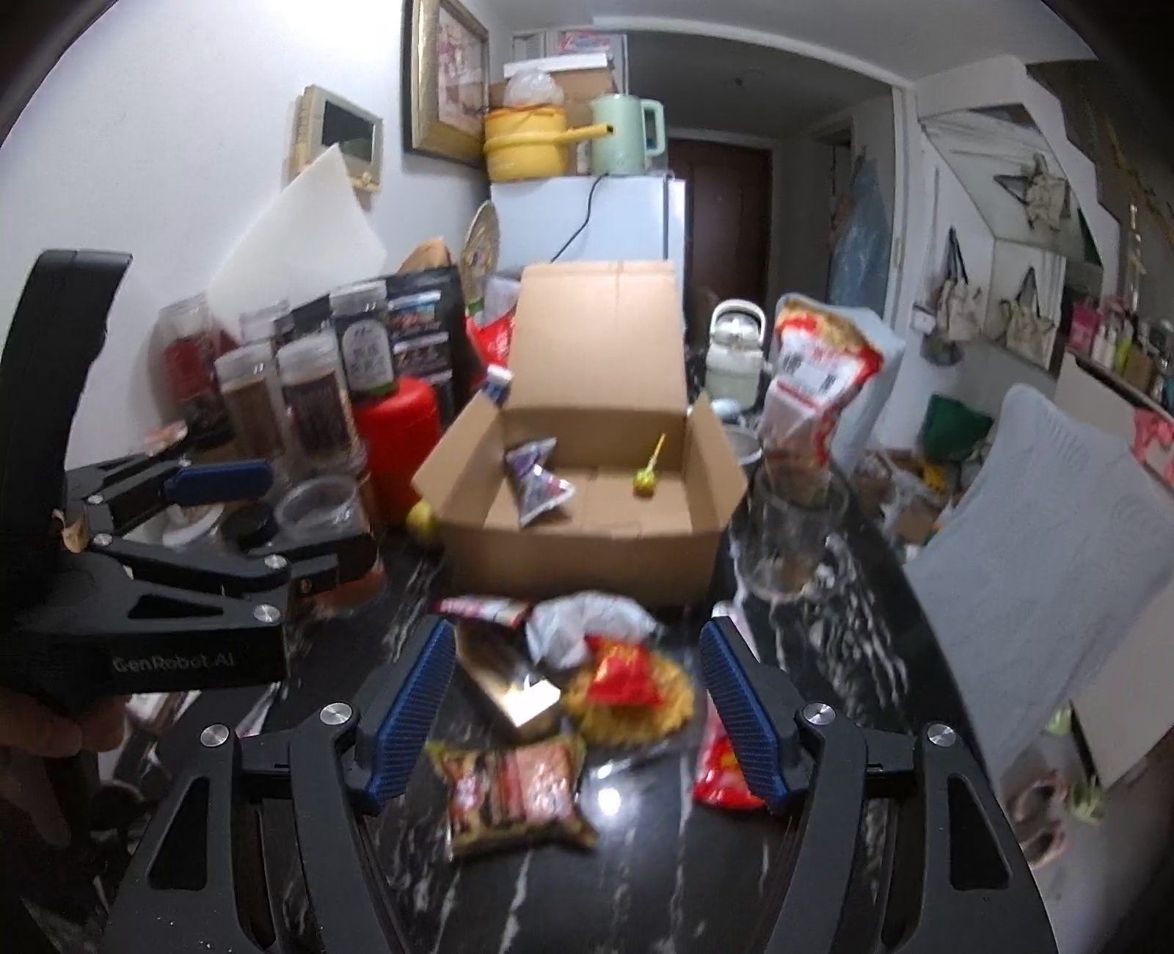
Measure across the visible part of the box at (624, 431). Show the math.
Physical size ~ 27.9 cm
Endpoints: (456, 421), (725, 438)
Size in the image = sqrt((725 - 456)**2 + (438 - 421)**2) = 270 px
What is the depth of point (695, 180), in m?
3.05
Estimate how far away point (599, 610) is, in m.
0.32
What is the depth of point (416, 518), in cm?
44.1
